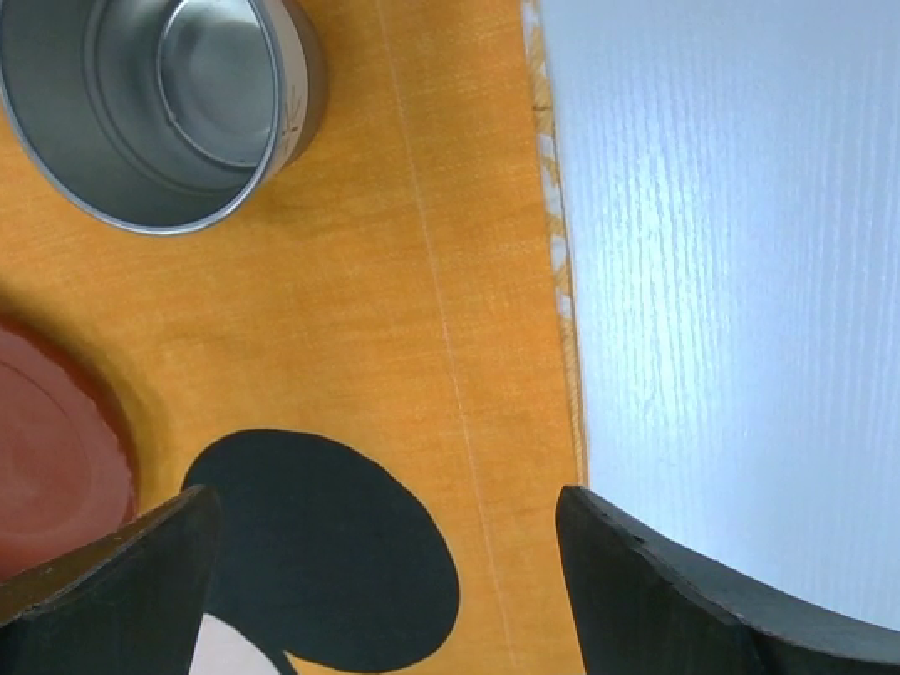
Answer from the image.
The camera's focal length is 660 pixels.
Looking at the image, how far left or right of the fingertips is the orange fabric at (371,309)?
0.009 m to the left
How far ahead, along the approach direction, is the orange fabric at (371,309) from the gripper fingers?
0.125 m
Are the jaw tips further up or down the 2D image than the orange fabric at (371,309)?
down
